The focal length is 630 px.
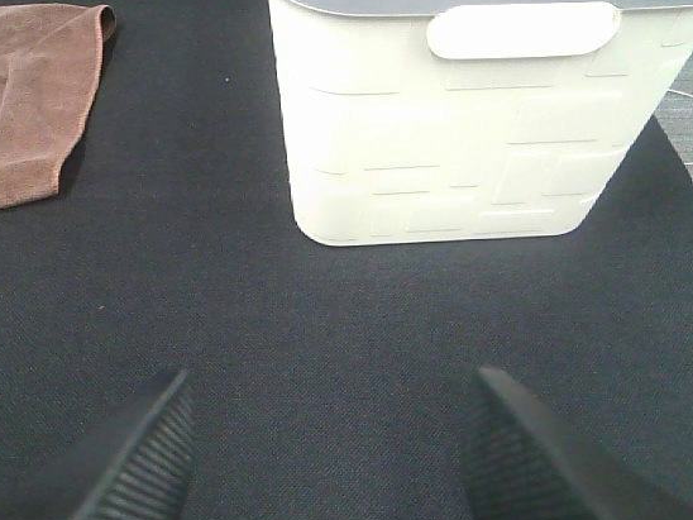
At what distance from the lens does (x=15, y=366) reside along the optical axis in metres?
0.340

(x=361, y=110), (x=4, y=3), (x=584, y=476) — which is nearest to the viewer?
(x=584, y=476)

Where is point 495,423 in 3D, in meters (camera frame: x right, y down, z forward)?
(0.024, 0.027, 0.106)

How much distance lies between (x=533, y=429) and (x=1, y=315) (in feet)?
1.131

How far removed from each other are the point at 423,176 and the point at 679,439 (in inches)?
7.55

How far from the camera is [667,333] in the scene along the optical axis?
0.379 meters

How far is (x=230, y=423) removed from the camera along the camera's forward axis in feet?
1.079

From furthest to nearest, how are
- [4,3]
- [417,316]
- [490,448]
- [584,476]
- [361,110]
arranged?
[4,3] → [417,316] → [361,110] → [490,448] → [584,476]

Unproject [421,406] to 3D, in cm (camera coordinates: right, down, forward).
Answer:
(4.0, 7.8, 34.1)

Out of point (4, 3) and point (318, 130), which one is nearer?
point (318, 130)

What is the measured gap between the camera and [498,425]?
0.342ft

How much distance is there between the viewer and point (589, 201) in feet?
1.260

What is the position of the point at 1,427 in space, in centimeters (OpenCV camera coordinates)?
(-17.4, 8.4, 32.0)

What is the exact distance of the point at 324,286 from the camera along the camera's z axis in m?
0.383

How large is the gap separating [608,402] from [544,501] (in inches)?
11.35

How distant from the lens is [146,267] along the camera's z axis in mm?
383

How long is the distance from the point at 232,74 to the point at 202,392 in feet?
0.889

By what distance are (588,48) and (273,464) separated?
0.243m

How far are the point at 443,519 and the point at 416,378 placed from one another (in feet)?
0.239

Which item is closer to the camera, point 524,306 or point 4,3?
point 524,306

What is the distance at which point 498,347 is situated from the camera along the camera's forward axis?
0.366m

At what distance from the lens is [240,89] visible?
0.488m
